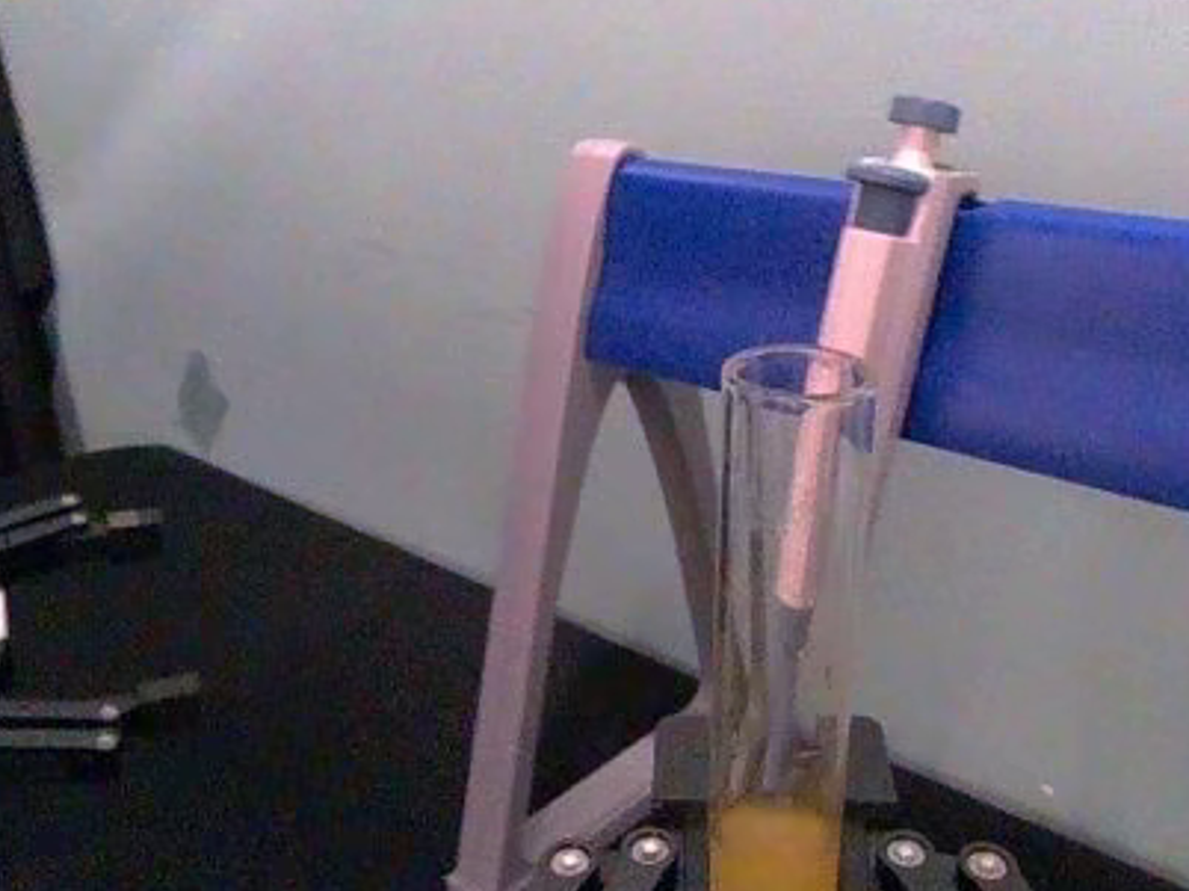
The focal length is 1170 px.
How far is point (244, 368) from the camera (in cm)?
77.7
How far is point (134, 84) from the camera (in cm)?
77.1
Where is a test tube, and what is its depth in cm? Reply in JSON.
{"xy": [803, 427], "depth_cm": 11.5}
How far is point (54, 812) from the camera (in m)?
0.471
